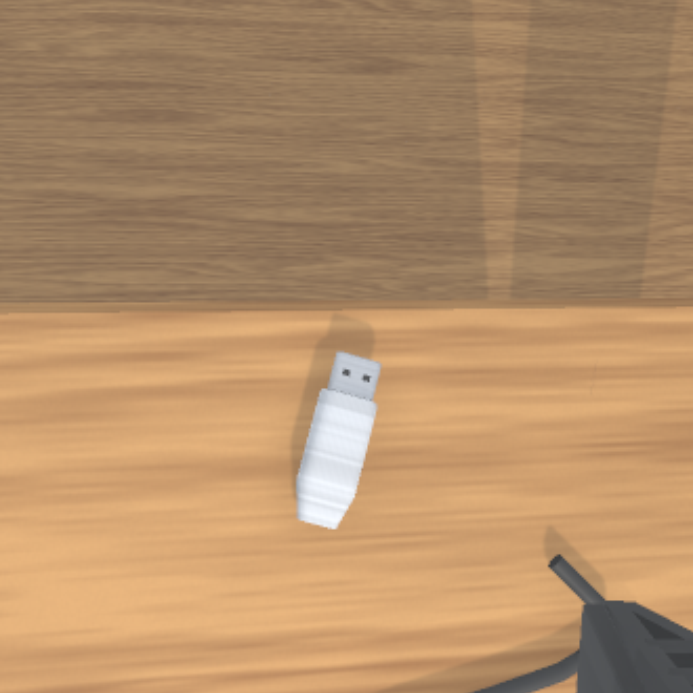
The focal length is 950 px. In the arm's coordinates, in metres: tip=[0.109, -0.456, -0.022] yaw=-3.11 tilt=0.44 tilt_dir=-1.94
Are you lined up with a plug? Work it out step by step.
Plug: at (337, 442)
Going straight down, the gripper lands at: (226, 581)
Gap right in the image ≈ 0.018 m
Gap up in the image ≈ 0.022 m
Image right, in the arm's axes = (cos(yaw), sin(yaw)) = (cos(-3.11), sin(-3.11)) = (-1.000, -0.032)
Image up, in the arm's axes = (-sin(yaw), cos(yaw)) = (0.032, -1.000)
Move = gap right × image right + gap up × image up = 0.018 × (-1.000, -0.032) + 0.022 × (0.032, -1.000) = (-0.017, -0.023) m
Target = tip + move = (0.109, -0.456) + (-0.017, -0.023) = (0.092, -0.479) m
Distance to move = √((-0.017)² + (-0.023)²) = 0.029 m
Lined up (within 0.02 m)? 0.029 ≥ 0.02, so no
